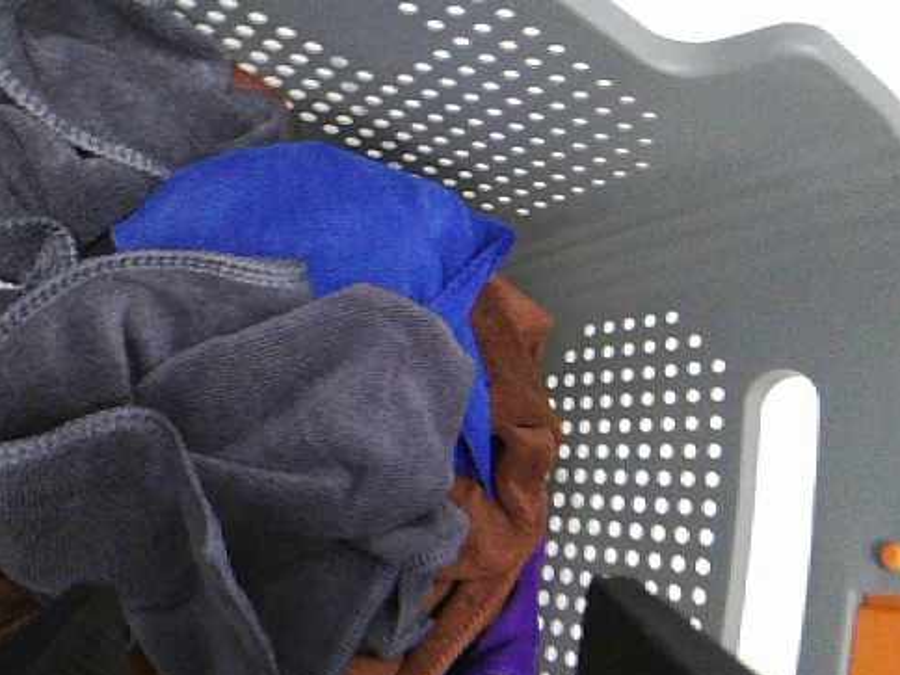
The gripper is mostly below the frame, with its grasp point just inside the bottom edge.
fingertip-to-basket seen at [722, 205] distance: 26 centimetres
